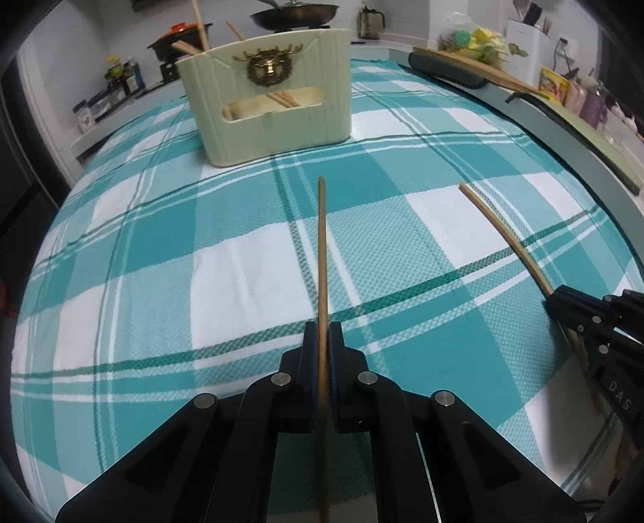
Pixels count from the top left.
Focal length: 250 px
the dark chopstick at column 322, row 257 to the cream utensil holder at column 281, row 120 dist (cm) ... 14.5
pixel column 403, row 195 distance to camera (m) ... 0.184
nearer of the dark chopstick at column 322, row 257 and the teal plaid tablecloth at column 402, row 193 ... dark chopstick
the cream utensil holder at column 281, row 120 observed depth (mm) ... 203
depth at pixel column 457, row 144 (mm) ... 235
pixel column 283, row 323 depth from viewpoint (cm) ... 13.1
